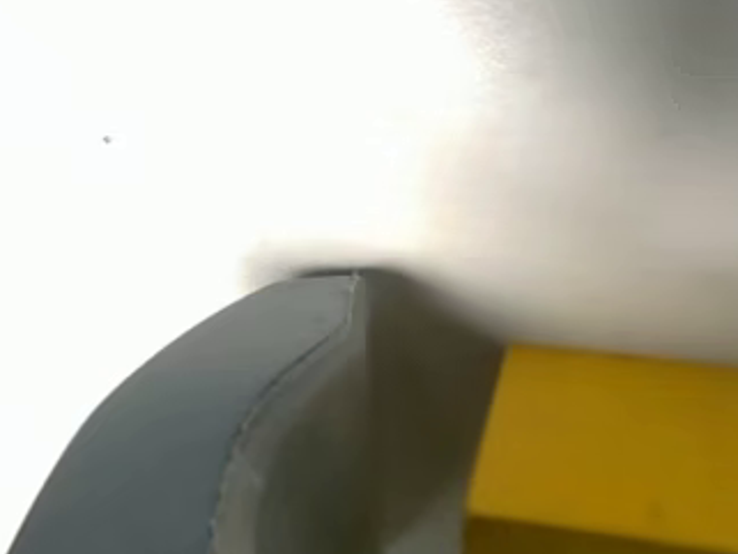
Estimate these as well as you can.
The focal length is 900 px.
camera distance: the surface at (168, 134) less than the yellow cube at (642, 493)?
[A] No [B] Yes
A
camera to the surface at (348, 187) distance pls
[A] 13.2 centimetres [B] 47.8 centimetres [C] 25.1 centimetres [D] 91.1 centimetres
A
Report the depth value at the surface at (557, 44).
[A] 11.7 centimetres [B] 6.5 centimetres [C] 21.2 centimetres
A
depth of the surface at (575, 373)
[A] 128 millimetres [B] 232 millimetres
A
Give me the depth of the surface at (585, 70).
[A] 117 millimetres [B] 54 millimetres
A
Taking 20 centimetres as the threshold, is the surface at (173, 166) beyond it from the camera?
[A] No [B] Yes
A
